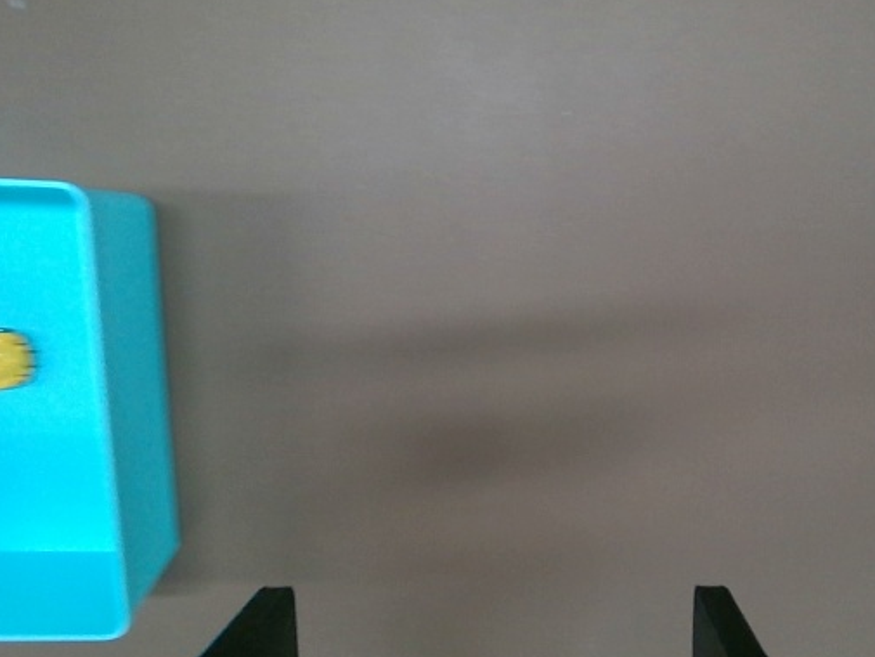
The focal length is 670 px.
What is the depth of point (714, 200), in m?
0.534
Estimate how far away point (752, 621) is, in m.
0.630
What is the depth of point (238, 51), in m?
0.487
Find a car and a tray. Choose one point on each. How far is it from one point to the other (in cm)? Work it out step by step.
Car: pixel (2, 357), depth ≈ 51.6 cm
Tray: pixel (129, 404), depth ≈ 47.2 cm
Difference in the image plane ≈ 12.9 cm
Depth difference = 51.6 − 47.2 = 4.4 cm
Total distance = √(difference in the image plane² + depth difference²) = √(12.9² + 4.4²) = 13.6 cm
